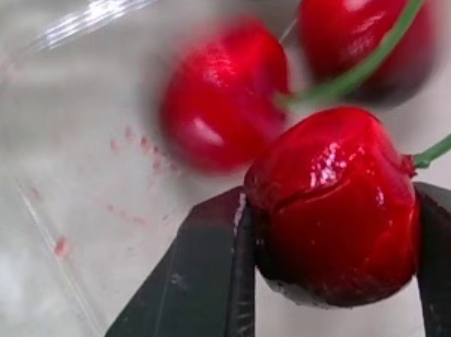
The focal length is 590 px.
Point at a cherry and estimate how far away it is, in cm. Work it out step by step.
Location: (330, 192)
Edges: (319, 113), (350, 305)
Size in the image = √((350 - 319)² + (305 - 113)²) = 194 px
True size ≈ 3.0 cm
Distance from the camera = focal length × true size / size in the image = 590 × 3.0 / 194 = 9.1 cm
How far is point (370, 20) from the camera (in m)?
0.116
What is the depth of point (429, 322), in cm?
8.8
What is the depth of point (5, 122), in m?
0.131
